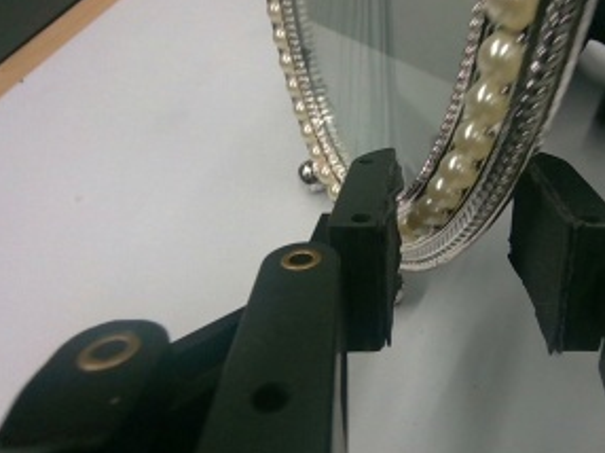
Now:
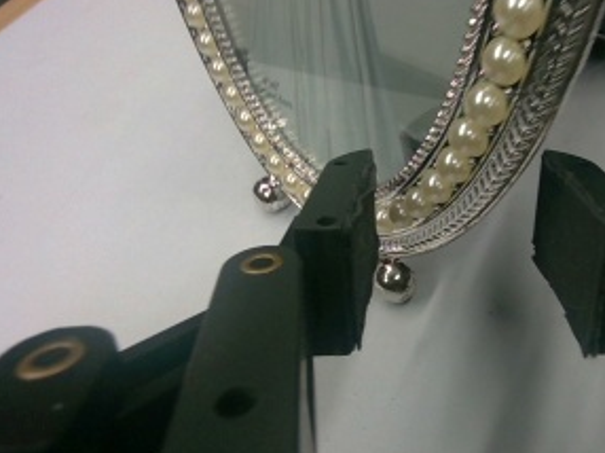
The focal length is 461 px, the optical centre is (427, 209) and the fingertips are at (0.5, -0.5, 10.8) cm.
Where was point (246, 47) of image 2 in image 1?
[310, 47]
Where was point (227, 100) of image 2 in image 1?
[289, 89]
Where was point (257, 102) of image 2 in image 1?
[311, 98]
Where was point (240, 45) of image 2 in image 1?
[306, 45]
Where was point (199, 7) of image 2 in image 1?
[279, 6]
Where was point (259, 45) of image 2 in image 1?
[319, 46]
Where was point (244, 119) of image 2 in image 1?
[299, 109]
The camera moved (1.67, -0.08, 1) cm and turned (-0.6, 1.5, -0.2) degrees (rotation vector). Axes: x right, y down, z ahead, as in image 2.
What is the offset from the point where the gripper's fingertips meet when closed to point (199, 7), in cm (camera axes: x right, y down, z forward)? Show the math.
In image 1: (279, 6)
Lens distortion: small
With the camera's turn undone = (279, 6) rotated by (0.6, -1.5, 0.2) degrees = (266, -2)
Parallax in x = 266 − 199 = 67 px
Pixels from centre = 266 − 427 = -161 px
Depth = (focal length × move right − pixels from centre × move ahead) ÷ parallax = (461 × 1.67 − (-161) × 1) ÷ 67 = (769.87 − (-161)) ÷ 67 = 930.87 ÷ 67 = 13.9 cm
Right of the camera = (x − centre x) × depth ÷ focal length = (199 − 427) × 13.9 ÷ 461 = -6.9 cm
Down from the camera = (y − centre y) × depth ÷ focal length = (7 − 209) × 13.9 ÷ 461 = -6.1 cm
Offset = (right, down, depth) − fingertips = (-6.9, -6.1, 13.9) − (0.5, -0.5, 10.8) = (-7.4, -5.6, 3.1) cm
Would closing now pinch that exact spot? no
